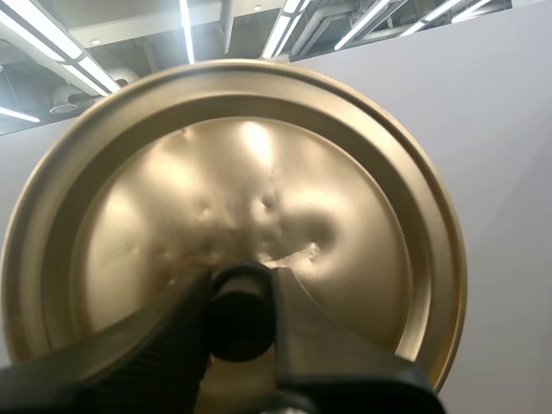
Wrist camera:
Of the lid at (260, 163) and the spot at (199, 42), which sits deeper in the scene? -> spot at (199, 42)
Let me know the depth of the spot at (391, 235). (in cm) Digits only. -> 15.1
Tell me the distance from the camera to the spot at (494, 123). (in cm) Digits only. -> 56.3
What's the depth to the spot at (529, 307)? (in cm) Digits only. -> 61.5
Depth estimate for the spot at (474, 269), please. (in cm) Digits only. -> 58.5
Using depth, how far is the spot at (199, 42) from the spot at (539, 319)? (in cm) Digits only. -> 492.8
